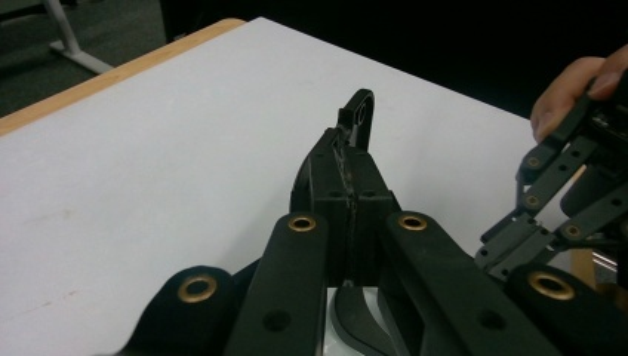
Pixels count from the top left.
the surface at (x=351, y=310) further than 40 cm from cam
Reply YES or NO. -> NO
